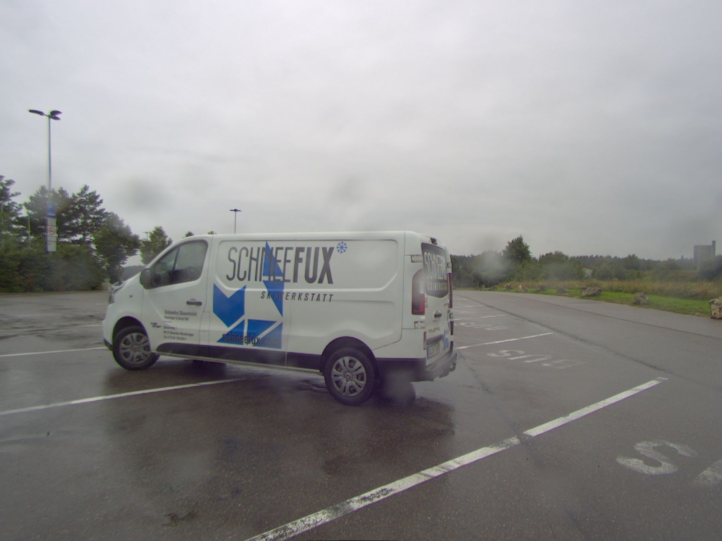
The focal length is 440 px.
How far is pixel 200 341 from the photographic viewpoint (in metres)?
5.86

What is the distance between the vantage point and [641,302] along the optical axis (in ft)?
65.3

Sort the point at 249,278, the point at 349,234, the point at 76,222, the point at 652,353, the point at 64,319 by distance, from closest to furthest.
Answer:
1. the point at 349,234
2. the point at 249,278
3. the point at 652,353
4. the point at 64,319
5. the point at 76,222

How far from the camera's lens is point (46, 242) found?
2670 cm

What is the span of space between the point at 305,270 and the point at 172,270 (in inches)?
86.9

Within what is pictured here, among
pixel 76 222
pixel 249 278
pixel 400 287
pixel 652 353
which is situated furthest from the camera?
pixel 76 222

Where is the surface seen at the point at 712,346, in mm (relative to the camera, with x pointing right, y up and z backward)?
(7231, -1496, -9184)

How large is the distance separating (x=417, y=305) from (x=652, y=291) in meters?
23.8

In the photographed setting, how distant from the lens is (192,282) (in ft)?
19.9

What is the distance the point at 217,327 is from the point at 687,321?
13.9 meters

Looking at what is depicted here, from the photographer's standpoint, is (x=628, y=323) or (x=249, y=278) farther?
(x=628, y=323)

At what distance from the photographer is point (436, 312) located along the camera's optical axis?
15.7ft

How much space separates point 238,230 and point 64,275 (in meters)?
29.2

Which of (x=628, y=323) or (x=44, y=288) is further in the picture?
(x=44, y=288)

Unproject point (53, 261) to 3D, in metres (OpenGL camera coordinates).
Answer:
(-18.41, 0.52, -26.45)

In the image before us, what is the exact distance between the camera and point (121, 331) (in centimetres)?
670

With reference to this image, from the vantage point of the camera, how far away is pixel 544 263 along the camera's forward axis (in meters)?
73.7

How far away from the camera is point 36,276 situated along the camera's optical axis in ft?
82.5

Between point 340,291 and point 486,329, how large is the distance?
7.67 metres

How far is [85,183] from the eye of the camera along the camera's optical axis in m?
53.2

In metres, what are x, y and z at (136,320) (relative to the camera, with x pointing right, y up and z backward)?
(-3.39, -0.73, -6.66)

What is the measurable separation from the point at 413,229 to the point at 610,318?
12.1 meters

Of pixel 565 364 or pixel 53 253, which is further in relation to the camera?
pixel 53 253
